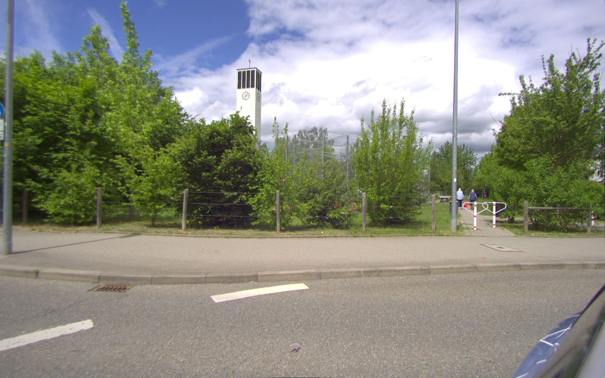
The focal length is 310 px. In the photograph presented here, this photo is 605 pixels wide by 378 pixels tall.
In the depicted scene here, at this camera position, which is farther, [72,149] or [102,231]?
[72,149]

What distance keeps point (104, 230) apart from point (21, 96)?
4935 mm

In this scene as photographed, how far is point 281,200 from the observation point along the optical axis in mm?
8508

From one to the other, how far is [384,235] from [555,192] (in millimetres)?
6473

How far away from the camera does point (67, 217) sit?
8.73 meters

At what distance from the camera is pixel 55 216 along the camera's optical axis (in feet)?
28.0

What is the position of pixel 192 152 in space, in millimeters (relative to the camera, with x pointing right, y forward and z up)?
(-2831, 8328, 836)

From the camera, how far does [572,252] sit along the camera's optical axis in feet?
22.5

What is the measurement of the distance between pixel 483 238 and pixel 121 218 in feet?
37.5

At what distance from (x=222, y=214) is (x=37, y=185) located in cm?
521

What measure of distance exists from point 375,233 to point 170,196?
558 centimetres

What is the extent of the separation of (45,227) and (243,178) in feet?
17.9

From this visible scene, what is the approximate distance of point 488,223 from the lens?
40.7 ft

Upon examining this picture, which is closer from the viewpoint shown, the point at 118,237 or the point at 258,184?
the point at 118,237

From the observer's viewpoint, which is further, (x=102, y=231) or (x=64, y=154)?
(x=64, y=154)

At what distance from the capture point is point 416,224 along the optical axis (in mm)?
10625

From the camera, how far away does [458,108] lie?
9.48m

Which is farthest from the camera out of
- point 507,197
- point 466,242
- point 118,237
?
point 507,197

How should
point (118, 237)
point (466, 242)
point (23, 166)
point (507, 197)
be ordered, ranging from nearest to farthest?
point (118, 237) → point (466, 242) → point (23, 166) → point (507, 197)

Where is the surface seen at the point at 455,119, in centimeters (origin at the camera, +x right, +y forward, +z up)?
(469, 936, 190)

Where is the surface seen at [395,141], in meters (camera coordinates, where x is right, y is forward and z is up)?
(3.00, 9.67, 1.31)

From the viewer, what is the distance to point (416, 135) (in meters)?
9.17

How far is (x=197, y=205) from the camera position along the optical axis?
8868mm
